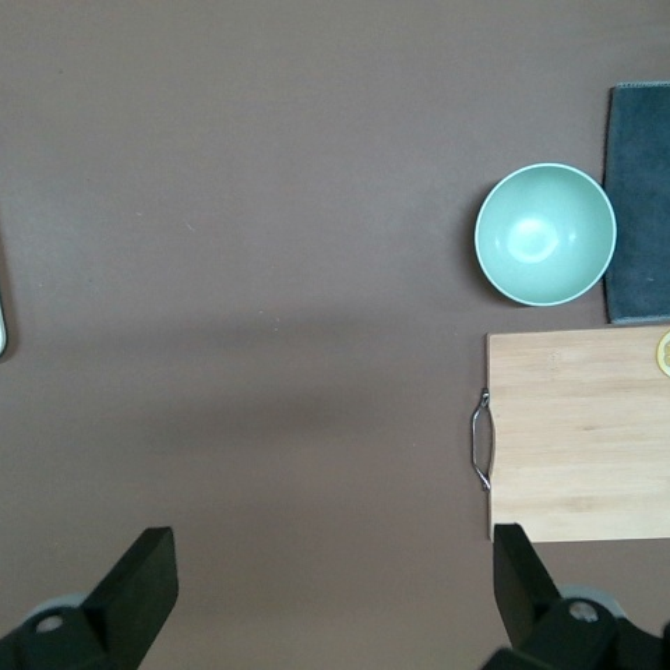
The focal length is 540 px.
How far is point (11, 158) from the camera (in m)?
0.56
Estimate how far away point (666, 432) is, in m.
0.58
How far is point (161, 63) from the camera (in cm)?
54.3
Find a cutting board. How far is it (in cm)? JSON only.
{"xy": [602, 440], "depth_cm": 57.9}
